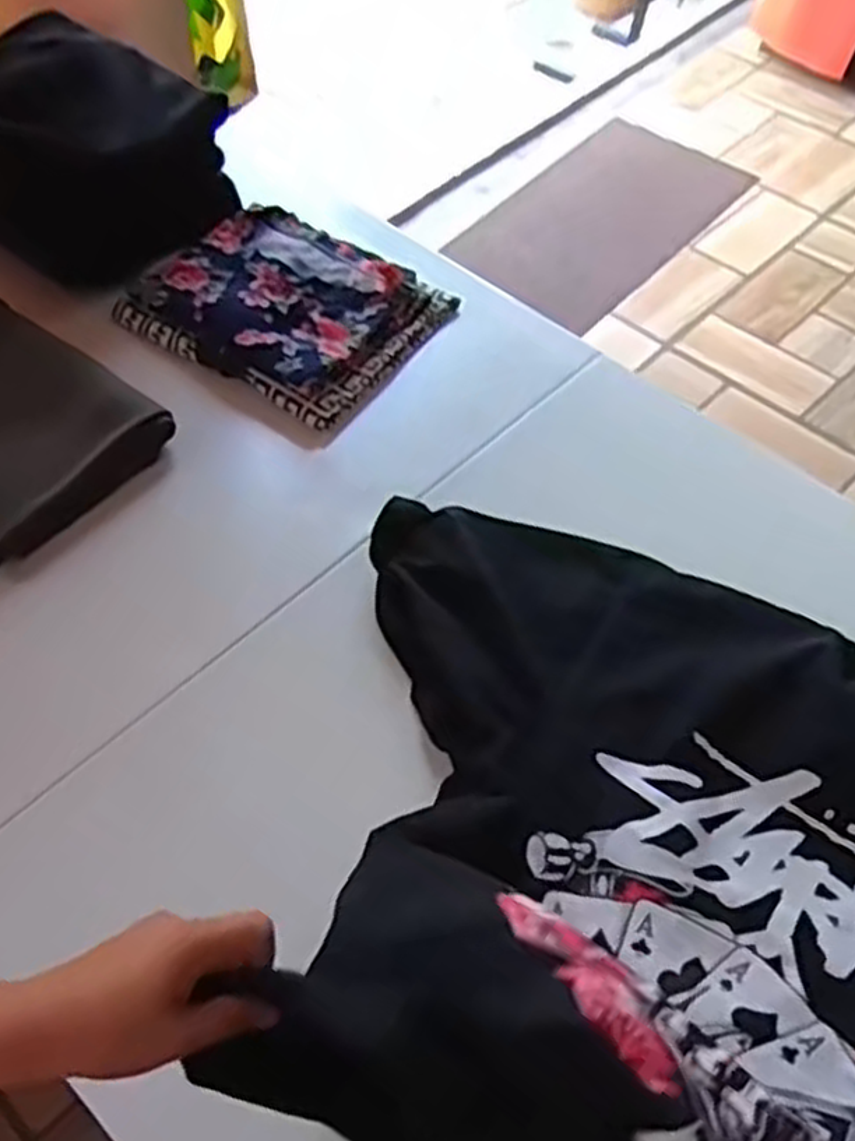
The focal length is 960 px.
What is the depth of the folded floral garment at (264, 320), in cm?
91.9
